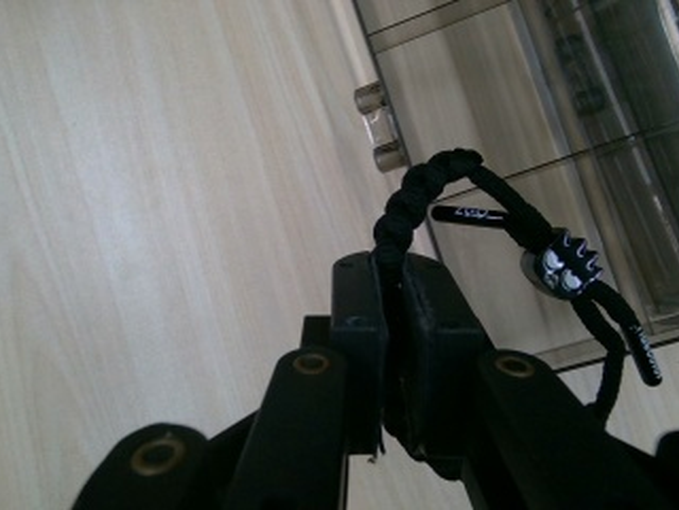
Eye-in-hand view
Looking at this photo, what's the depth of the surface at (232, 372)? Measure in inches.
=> Depth: 8.1 in.
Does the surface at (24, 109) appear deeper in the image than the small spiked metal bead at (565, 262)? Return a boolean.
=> true
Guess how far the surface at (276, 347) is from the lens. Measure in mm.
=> The surface at (276, 347) sits about 208 mm away.
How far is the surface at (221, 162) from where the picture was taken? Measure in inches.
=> 8.4 in.
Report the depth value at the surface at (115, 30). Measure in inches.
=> Around 8.4 in.
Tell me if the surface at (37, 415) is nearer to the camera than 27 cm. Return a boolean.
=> true
